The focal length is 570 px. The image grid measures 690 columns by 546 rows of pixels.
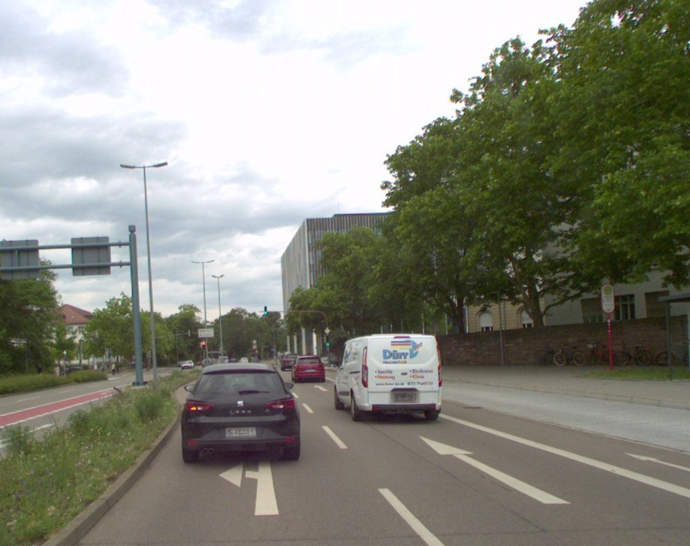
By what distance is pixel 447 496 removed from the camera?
242 inches

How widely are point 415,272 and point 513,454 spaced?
2765 centimetres

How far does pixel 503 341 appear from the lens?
37394 mm

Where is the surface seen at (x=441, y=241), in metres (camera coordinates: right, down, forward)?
(4.58, -1.44, 30.44)

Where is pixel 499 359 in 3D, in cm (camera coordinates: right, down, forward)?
(945, 557, 3815)

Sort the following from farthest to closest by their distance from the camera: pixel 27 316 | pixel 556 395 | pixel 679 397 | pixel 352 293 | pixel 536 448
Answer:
pixel 352 293 > pixel 27 316 > pixel 556 395 > pixel 679 397 > pixel 536 448

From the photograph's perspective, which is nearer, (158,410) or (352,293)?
(158,410)

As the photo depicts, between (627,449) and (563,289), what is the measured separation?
3076 centimetres

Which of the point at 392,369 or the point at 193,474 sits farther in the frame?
the point at 392,369

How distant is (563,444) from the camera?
9.68 metres

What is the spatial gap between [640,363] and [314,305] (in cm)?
3598

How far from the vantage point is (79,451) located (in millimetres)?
8235

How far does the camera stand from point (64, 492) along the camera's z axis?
15.8ft

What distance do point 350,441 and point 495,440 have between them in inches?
97.4

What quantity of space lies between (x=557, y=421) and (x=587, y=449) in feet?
12.6

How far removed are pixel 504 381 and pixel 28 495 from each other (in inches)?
813

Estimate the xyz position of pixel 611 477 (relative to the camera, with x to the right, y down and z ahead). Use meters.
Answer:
(3.09, 2.42, 7.12)

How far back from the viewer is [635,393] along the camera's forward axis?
1604 cm

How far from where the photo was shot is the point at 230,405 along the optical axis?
281 inches

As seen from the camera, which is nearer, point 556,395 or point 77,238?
point 556,395

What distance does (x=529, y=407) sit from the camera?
1603cm

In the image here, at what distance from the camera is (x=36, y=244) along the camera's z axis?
25.0 m

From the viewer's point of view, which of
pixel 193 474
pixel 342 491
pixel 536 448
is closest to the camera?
pixel 342 491
